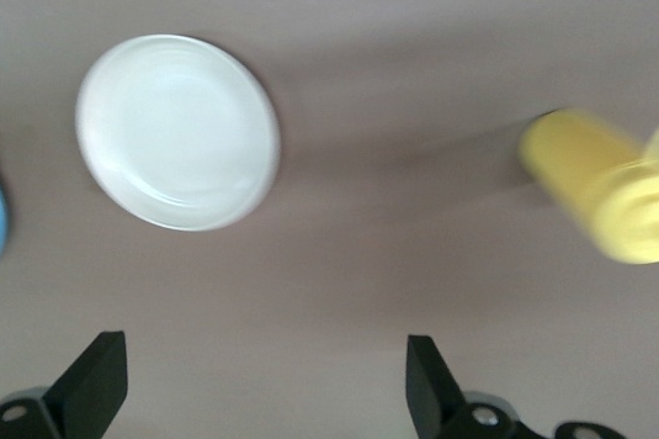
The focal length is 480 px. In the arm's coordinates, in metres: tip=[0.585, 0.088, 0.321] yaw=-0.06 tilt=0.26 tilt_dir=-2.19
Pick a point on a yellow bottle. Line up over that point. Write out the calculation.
Yellow bottle: at (628, 196)
Spot straight below the gripper: (332, 123)
Offset right in the image: about 0.193 m
Offset up in the image: about -0.002 m
Image right, in the arm's axes = (cos(yaw), sin(yaw)) = (cos(-0.06), sin(-0.06)) = (0.998, -0.060)
Image up, in the arm's axes = (-sin(yaw), cos(yaw)) = (0.060, 0.998)
Move = offset right * image right + offset up * image up = 0.193 * (0.998, -0.060) + (-0.002) * (0.060, 0.998) = (0.192, -0.014) m
New position = tip + move = (0.585, 0.088) + (0.192, -0.014) = (0.777, 0.074) m
Length of the move = sqrt(0.192^2 + (-0.014)^2) = 0.193 m
Lined up to begin with (within 0.02 m)? 0.193 >= 0.02, so no
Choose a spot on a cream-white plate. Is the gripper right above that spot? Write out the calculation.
Cream-white plate: at (180, 137)
Spot straight below the gripper: (332, 123)
Offset right in the image: about -0.155 m
Offset up in the image: about -0.016 m
Image right, in the arm's axes = (cos(yaw), sin(yaw)) = (cos(-0.06), sin(-0.06)) = (0.998, -0.060)
Image up, in the arm's axes = (-sin(yaw), cos(yaw)) = (0.060, 0.998)
Move = offset right * image right + offset up * image up = -0.155 * (0.998, -0.060) + (-0.016) * (0.060, 0.998) = (-0.156, -0.007) m
New position = tip + move = (0.585, 0.088) + (-0.156, -0.007) = (0.429, 0.081) m
Length of the move = sqrt((-0.156)^2 + (-0.007)^2) = 0.156 m
Lined up (within 0.02 m)? 0.156 >= 0.02, so no
